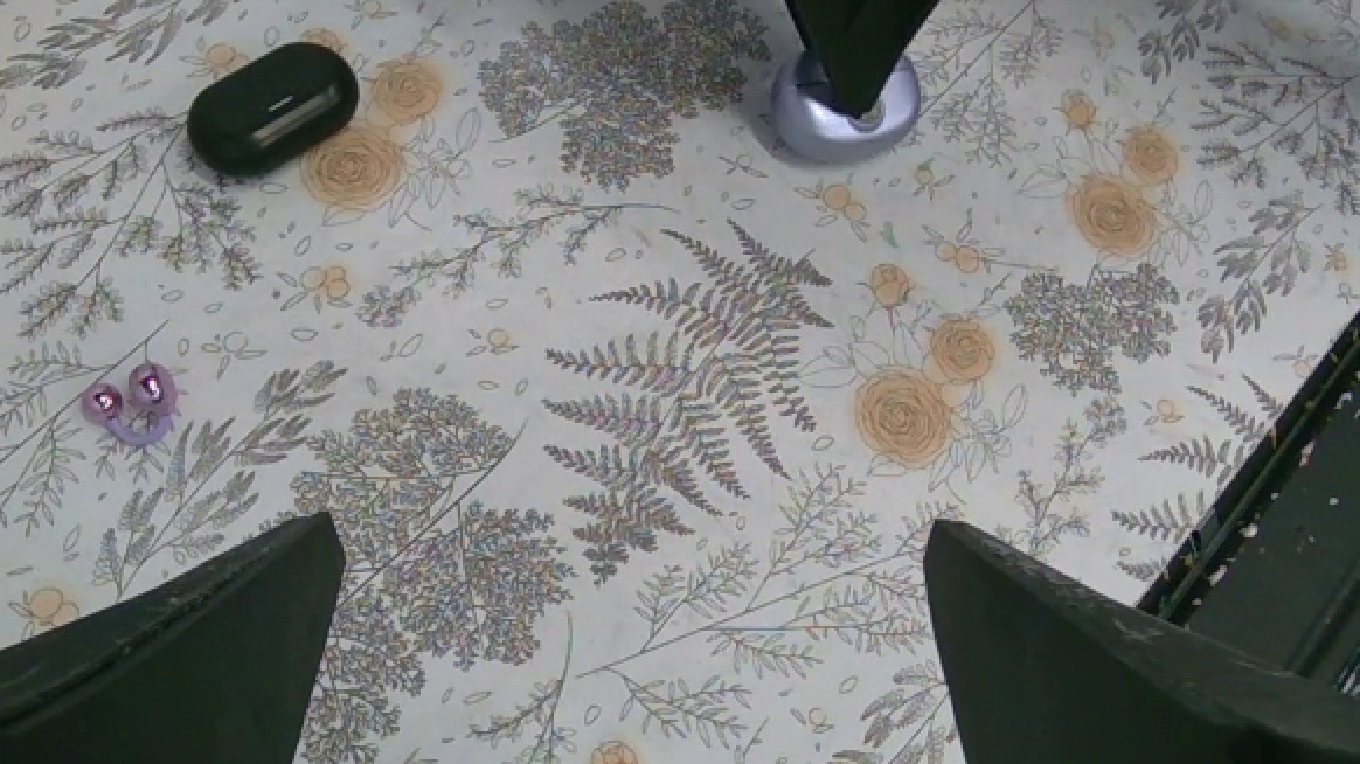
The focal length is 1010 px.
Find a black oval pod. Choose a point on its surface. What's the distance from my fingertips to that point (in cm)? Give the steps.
Where the fingertips would meet: at (627, 546), depth ≈ 14.9 cm
Black oval pod: at (276, 106), depth ≈ 37.1 cm
Forward = object depth − fingertip depth = 37.1 − 14.9 = 22.2 cm
Right of the fingertips ≈ -13.4 cm
Down from the fingertips ≈ -13.5 cm
Straight-line distance = √(forward² + right² + down²) = √(22.2² + (-13.4)² + (-13.5)²) = 29.2 cm
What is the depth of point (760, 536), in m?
0.369
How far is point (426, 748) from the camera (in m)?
0.328
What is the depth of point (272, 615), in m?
0.123
